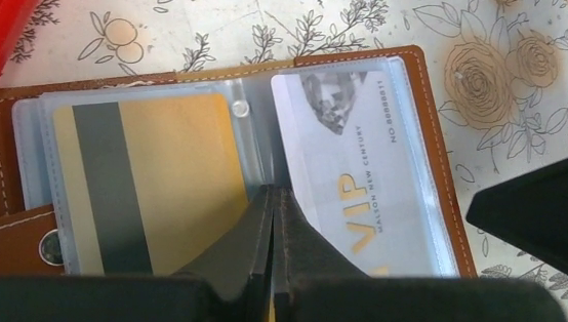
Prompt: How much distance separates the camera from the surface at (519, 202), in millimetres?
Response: 153 millimetres

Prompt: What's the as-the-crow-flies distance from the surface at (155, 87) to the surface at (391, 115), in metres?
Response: 0.085 metres

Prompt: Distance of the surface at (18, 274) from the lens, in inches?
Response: 4.5 inches

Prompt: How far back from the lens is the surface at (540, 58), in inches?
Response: 8.4 inches

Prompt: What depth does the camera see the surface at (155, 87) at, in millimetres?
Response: 134 millimetres

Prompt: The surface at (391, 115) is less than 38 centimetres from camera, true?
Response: yes

